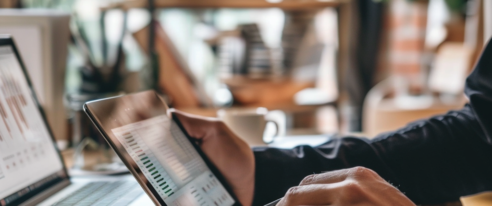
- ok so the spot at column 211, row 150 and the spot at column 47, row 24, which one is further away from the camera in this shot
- The spot at column 47, row 24.
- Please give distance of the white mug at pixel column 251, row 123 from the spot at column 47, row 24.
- 0.430 m.
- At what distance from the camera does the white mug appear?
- 0.938 m.
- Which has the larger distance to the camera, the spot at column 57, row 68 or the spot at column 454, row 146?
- The spot at column 57, row 68.
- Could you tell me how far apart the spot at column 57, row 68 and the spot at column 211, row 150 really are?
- 0.453 m.
